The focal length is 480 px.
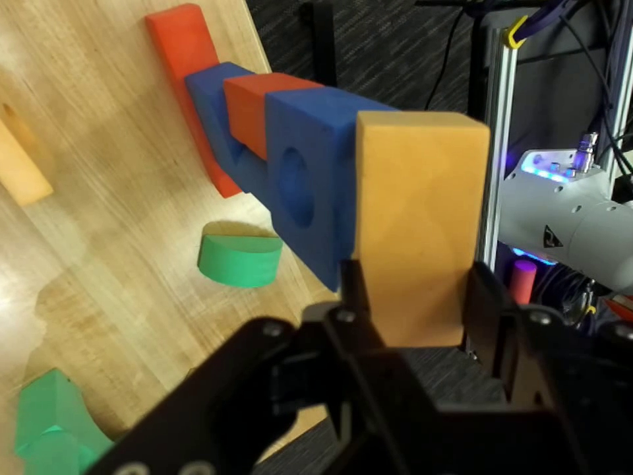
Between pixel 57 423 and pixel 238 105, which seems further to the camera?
pixel 57 423

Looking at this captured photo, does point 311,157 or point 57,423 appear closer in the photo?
point 311,157

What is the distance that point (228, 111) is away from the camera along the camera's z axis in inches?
12.23

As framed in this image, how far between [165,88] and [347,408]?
14.31 inches

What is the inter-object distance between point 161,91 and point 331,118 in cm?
26.3

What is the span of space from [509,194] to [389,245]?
26.20 inches

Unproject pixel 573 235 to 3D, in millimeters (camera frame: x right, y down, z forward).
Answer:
(366, -2, 682)

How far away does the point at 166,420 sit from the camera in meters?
0.09

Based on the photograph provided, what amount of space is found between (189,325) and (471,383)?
257.3 cm

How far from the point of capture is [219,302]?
51.1 centimetres

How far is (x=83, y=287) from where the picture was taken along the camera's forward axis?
17.52 inches

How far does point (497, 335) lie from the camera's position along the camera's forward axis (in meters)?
0.14

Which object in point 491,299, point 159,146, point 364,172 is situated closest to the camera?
point 491,299

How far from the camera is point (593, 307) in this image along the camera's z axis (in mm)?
1005

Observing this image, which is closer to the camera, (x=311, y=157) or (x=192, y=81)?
(x=311, y=157)

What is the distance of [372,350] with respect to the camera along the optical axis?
103mm

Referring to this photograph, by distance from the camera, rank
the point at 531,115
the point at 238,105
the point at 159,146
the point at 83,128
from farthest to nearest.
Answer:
the point at 531,115 → the point at 159,146 → the point at 83,128 → the point at 238,105

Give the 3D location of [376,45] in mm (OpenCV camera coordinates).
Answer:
(194, -617, 1551)

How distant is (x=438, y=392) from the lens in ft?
8.68

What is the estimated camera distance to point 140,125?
1.338 feet

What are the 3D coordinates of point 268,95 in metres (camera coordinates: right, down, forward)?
(-0.023, -0.068, 0.233)

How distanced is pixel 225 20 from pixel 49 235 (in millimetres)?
233

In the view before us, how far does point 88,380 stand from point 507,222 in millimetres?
632
